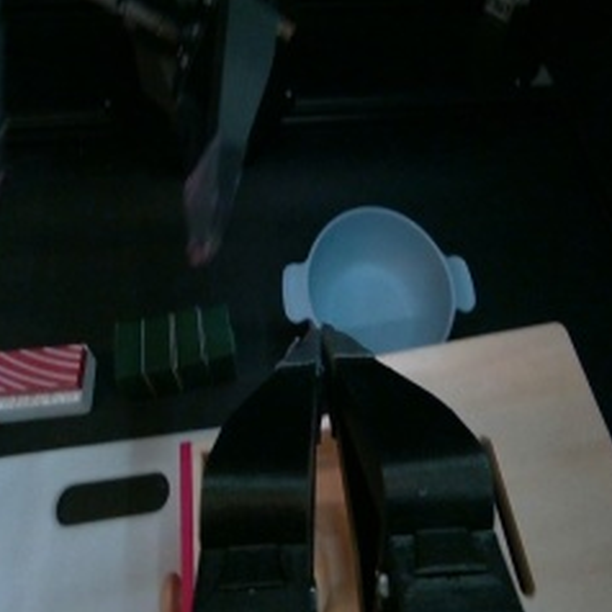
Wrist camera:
1. What's the camera's distance to the spot at <412, 541>?
A. 0.151 m
B. 0.071 m
B.
2. What's the camera's distance to the spot at <286, 415>?
A. 0.180 m
B. 0.125 m
C. 0.061 m
D. 0.087 m
D.
3. What's the camera's distance to the spot at <484, 554>?
A. 0.108 m
B. 0.069 m
B.
4. What's the camera's distance to the spot at <371, 546>?
A. 0.049 m
B. 0.024 m
C. 0.012 m
D. 0.101 m
D.
5. What's the camera's distance to the spot at <271, 425>?
A. 0.209 m
B. 0.331 m
C. 0.132 m
D. 0.084 m
D.
6. What's the camera's distance to the spot at <304, 549>?
A. 0.071 m
B. 0.044 m
A.
